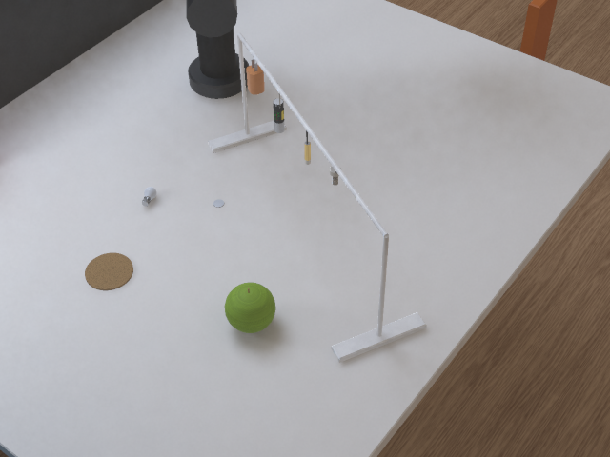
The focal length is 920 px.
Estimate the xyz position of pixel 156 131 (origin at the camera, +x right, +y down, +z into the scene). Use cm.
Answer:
(-30.3, -19.8, 188.2)

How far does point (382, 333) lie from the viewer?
1505 mm

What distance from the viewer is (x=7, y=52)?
189.2cm

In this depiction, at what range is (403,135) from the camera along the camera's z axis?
6.102 ft

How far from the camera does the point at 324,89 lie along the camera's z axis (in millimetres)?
1968

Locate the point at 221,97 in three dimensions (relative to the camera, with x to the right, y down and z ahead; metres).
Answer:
(-0.176, -0.277, 1.945)

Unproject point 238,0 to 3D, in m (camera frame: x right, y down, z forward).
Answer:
(-0.159, -0.547, 2.209)

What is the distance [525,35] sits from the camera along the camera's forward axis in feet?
9.314

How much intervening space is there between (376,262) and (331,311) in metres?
0.137

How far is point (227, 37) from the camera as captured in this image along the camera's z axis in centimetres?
188.2

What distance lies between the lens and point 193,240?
1672 millimetres

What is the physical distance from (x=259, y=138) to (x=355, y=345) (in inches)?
21.64

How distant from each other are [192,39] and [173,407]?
0.981 meters

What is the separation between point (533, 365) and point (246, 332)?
4.145 feet

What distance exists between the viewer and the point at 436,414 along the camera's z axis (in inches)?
95.33

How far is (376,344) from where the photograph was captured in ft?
4.897

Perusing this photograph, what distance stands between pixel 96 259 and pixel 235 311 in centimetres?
31.6
